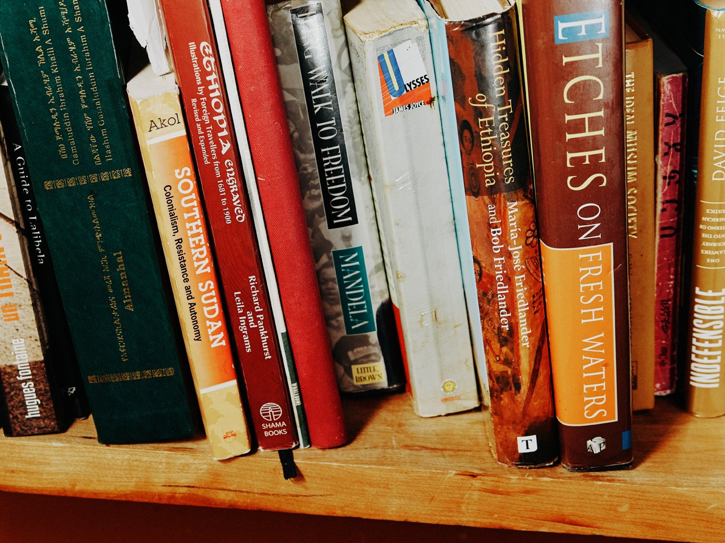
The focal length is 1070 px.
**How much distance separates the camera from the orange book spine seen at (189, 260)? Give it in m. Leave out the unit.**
0.592

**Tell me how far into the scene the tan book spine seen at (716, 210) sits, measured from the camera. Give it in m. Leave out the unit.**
0.593

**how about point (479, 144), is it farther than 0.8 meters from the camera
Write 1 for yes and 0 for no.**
0

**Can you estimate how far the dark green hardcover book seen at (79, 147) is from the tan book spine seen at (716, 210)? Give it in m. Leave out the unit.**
0.352

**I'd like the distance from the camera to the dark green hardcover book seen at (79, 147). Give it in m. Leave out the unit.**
0.577

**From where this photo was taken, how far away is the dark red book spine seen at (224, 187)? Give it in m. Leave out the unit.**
0.575

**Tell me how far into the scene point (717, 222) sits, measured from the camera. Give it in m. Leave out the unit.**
0.594

